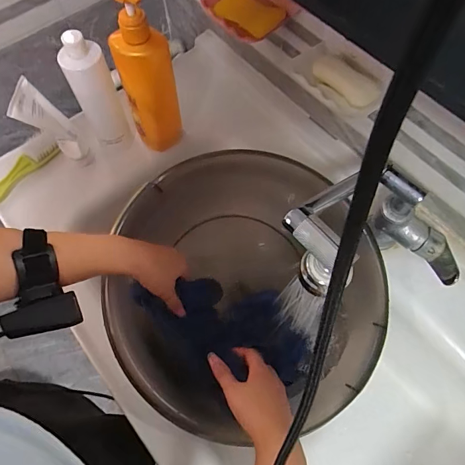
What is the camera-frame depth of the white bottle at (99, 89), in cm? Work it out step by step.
Opposite edges: (65, 31), (124, 146)
Actual size across the line of sight ≈ 19.7 cm
Apparent size = √((124 − 65)² + (146 − 31)²) = 129 px
Focal length ≈ 370 px
Depth = focal length × actual size / apparent size = 370 × 19.7 / 129 = 56.5 cm
